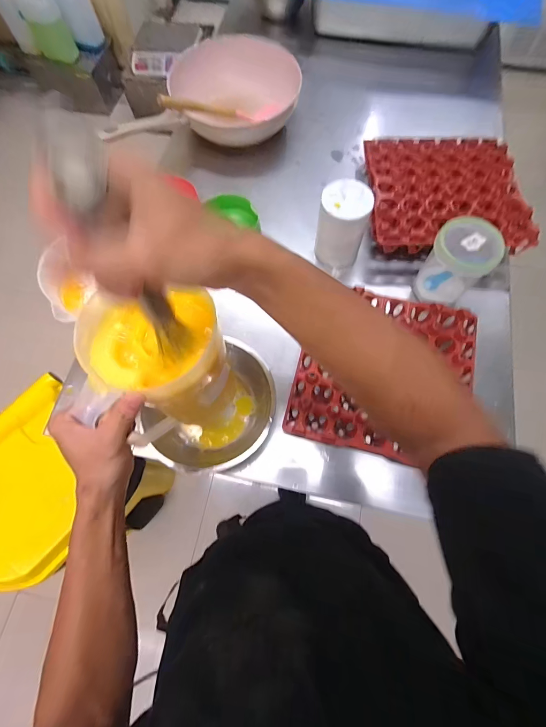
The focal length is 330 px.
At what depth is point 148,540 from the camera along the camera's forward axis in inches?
50.15

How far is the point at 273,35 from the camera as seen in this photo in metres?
1.010

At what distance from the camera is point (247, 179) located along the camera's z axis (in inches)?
33.07

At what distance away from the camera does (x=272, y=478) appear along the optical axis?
116.0 centimetres

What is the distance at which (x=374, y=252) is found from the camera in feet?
2.298

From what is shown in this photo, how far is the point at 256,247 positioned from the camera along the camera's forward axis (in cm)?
19.9

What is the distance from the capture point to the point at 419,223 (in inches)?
24.91

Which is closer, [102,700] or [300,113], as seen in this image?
[102,700]

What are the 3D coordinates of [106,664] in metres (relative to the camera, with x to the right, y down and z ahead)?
(-0.155, 0.281, 0.311)

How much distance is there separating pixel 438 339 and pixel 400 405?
1.295 feet

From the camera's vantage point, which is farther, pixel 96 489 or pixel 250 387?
pixel 250 387

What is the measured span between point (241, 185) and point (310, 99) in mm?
277

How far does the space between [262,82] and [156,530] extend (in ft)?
4.859

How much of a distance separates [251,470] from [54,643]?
89.8cm

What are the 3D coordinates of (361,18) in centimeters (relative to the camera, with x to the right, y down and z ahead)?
(24.7, -96.6, 93.4)

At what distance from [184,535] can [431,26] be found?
1.794m

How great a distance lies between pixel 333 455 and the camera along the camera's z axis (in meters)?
0.865

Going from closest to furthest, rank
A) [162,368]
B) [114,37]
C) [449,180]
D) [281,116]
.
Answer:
[162,368], [449,180], [281,116], [114,37]

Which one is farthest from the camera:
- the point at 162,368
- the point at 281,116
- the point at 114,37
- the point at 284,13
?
the point at 114,37

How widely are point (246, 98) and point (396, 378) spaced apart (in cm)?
92.6

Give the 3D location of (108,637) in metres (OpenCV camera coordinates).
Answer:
(-0.156, 0.261, 0.316)

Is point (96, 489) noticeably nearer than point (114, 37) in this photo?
Yes

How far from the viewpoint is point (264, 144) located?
0.825m
